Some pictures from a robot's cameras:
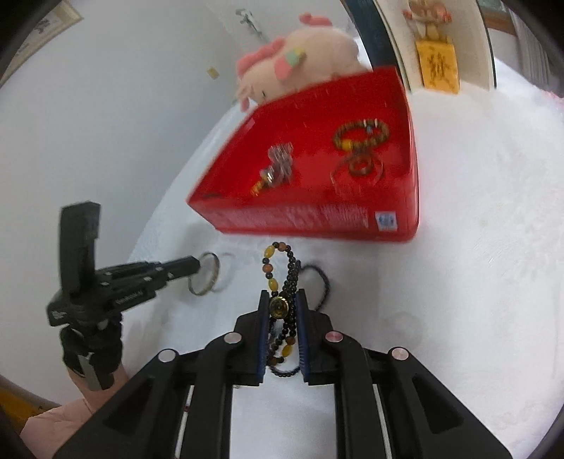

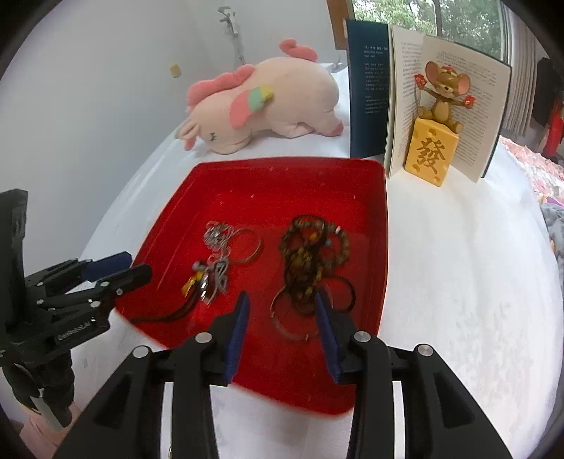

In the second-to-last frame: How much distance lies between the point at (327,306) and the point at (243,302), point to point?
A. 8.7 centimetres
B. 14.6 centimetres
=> A
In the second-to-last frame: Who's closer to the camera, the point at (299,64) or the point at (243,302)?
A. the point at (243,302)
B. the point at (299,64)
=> A
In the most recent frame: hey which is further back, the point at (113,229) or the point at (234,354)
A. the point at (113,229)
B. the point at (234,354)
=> A
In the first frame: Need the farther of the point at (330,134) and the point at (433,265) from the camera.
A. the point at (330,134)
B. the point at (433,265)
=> A
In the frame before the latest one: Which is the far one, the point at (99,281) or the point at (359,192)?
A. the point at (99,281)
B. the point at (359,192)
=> A
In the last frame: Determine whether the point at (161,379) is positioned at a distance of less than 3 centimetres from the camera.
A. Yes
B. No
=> B
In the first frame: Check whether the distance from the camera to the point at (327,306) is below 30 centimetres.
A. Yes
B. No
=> A
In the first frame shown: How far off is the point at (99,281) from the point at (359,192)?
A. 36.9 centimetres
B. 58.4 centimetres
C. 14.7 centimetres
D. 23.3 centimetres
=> D
